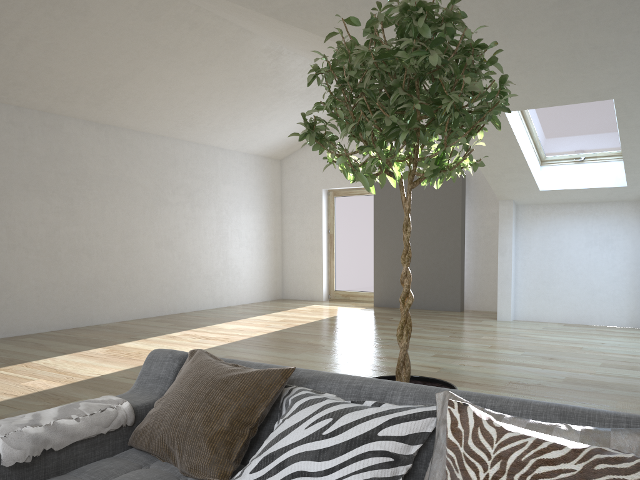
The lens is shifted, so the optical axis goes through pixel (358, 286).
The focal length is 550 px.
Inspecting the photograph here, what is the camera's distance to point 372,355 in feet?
18.2

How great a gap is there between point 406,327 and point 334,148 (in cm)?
73

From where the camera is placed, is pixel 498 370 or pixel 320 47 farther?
pixel 320 47

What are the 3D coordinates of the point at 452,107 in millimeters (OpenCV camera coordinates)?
(320, -608, 1893)

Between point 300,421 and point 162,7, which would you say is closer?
point 300,421

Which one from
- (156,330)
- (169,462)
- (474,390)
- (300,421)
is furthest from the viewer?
(156,330)

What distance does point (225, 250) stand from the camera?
385 inches

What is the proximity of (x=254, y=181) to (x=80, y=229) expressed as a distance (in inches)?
143

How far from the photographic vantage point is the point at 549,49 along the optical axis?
483cm

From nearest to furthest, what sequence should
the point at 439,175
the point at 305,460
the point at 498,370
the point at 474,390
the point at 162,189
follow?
the point at 305,460
the point at 439,175
the point at 474,390
the point at 498,370
the point at 162,189

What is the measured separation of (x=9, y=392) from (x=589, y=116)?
6.27m

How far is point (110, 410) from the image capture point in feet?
6.19

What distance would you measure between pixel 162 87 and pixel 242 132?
2.11 meters

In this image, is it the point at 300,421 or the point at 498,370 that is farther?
the point at 498,370

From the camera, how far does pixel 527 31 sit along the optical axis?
467cm

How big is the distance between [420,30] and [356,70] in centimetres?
30

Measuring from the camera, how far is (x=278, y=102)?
8684 millimetres

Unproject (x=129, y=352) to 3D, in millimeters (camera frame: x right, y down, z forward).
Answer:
(-2350, 686, 5699)

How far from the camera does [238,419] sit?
170 cm

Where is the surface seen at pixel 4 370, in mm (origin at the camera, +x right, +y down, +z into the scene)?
(-3139, 748, 4923)

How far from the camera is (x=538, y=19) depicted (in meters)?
4.52

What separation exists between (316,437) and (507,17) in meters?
4.25

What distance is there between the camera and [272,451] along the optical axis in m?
1.52
